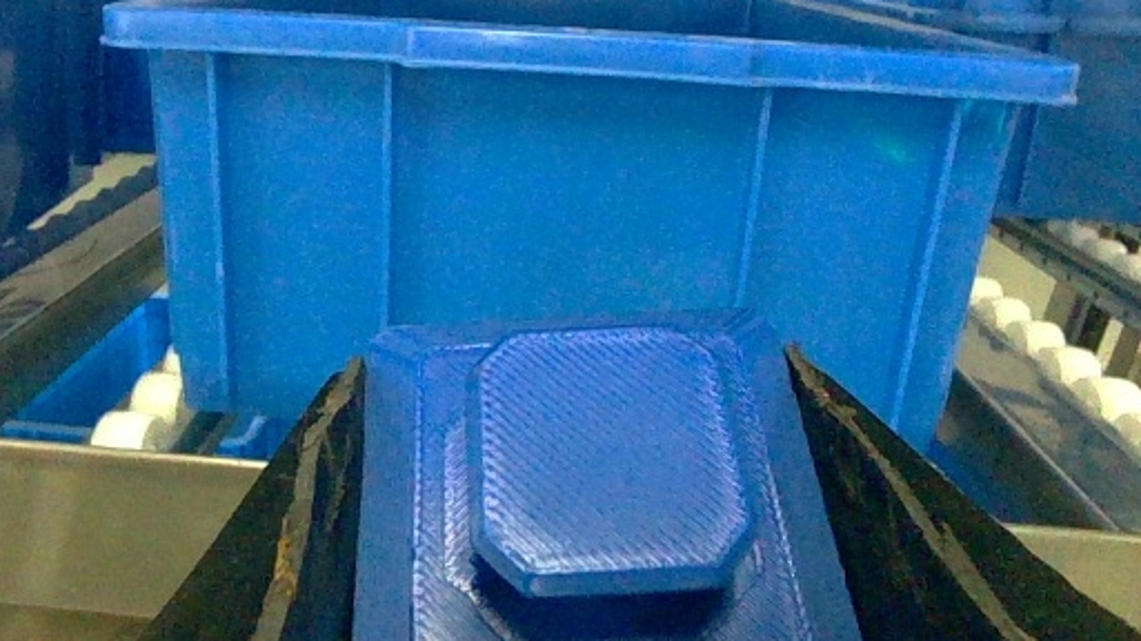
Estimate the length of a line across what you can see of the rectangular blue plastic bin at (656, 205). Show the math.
Actual size ≈ 30.4 cm
Edges: (162, 183), (986, 221)
Apparent size = √((986 - 162)² + (221 - 183)²) = 825 px
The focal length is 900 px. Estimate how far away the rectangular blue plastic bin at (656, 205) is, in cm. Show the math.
Depth = focal length × actual size / apparent size = 900 × 30.4 / 825 = 33.2 cm
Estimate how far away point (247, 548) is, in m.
0.066
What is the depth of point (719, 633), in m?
0.068
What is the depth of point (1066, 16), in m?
0.698
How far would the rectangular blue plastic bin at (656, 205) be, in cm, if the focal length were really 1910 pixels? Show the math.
Depth = focal length × actual size / apparent size = 1910 × 30.4 / 825 = 70.4 cm
